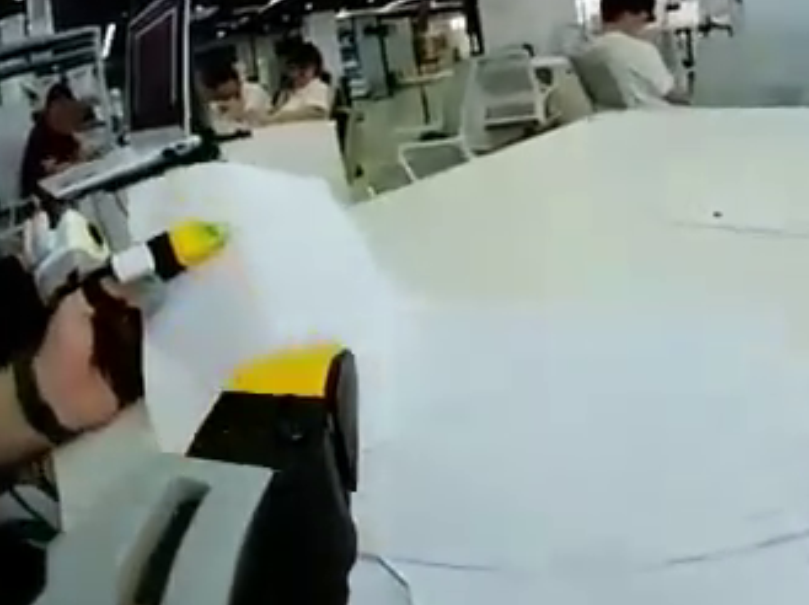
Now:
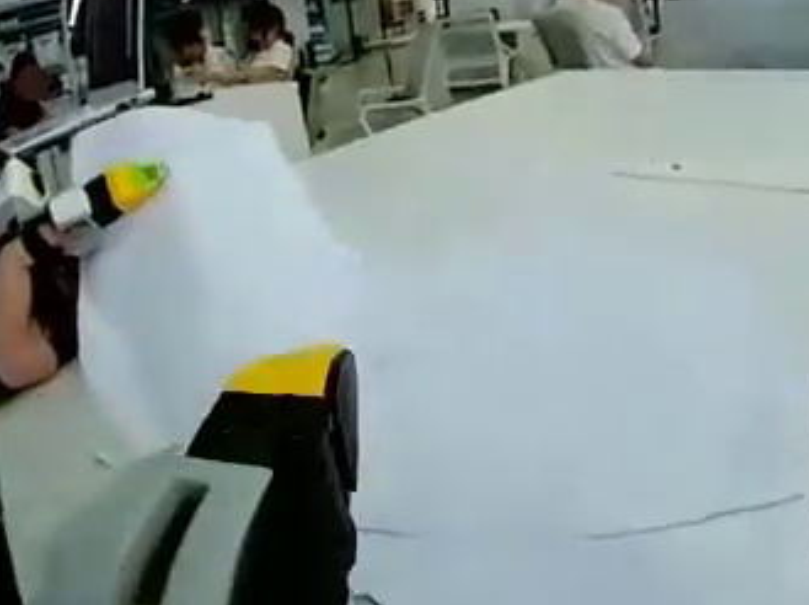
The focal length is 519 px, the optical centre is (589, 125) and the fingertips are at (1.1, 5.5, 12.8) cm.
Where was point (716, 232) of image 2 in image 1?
[756, 278]
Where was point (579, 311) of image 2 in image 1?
[628, 358]
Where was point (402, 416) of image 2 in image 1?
[452, 456]
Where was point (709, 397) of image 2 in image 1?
[745, 437]
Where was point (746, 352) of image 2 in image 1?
[781, 394]
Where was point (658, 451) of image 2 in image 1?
[697, 488]
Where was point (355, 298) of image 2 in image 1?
[407, 343]
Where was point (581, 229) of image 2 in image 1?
[628, 279]
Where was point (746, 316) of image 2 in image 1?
[783, 359]
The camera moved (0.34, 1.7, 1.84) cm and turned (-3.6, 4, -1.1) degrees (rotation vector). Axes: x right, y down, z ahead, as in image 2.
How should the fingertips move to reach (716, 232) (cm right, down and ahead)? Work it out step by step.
In image 1: (756, 278)
Lens distortion: too large to triangulate
Depth ~ 35.8 cm
Right of the camera ~ 9.1 cm
Down from the camera ~ 7.6 cm
Offset = (right, down, depth) - fingertips = (9.1, 7.6, 35.8) - (1.1, 5.5, 12.8) = (8.0, 2.1, 23.0) cm
Would the fingertips close on that exact spot? no
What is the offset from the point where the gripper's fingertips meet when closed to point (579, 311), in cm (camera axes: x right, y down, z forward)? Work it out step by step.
In image 1: (628, 358)
Lens distortion: too large to triangulate
Depth ~ 28.3 cm
Right of the camera ~ -0.6 cm
Down from the camera ~ 10.6 cm
Offset = (right, down, depth) - fingertips = (-0.6, 10.6, 28.3) - (1.1, 5.5, 12.8) = (-1.7, 5.1, 15.5) cm
Would the fingertips close on that exact spot? no
